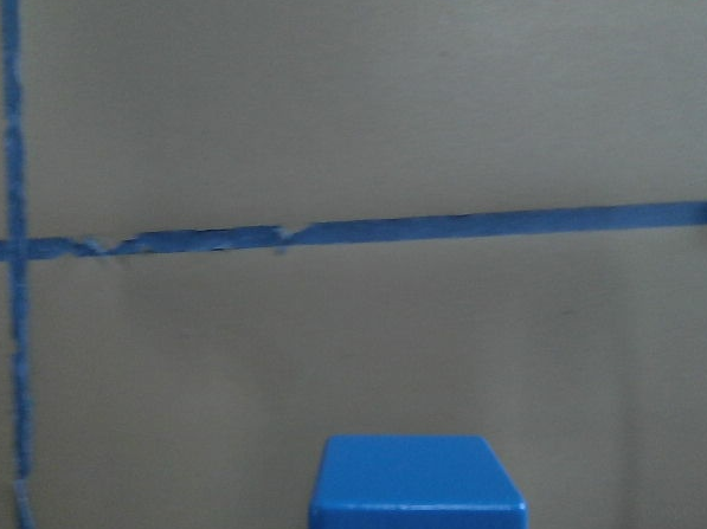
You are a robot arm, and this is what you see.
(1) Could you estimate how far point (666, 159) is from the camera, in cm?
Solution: Approximately 22.8cm
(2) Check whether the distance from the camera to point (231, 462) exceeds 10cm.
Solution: Yep
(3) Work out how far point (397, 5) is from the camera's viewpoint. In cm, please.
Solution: Approximately 24.2cm
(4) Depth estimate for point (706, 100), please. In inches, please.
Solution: Approximately 8.9in
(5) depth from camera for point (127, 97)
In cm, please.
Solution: Approximately 25.4cm
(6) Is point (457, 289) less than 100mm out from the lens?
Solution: Nope
